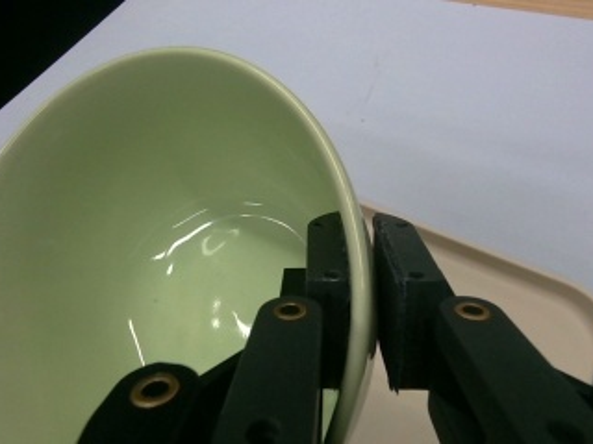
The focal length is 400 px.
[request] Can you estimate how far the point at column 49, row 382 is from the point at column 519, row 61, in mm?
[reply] 340 millimetres
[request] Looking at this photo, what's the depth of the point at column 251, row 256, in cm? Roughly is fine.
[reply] 14 centimetres
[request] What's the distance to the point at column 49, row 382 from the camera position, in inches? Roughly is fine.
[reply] 5 inches
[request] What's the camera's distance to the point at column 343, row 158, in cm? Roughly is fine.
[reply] 29 centimetres
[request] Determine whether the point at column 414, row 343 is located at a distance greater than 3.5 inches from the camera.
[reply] nope
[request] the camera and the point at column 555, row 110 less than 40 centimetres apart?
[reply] yep
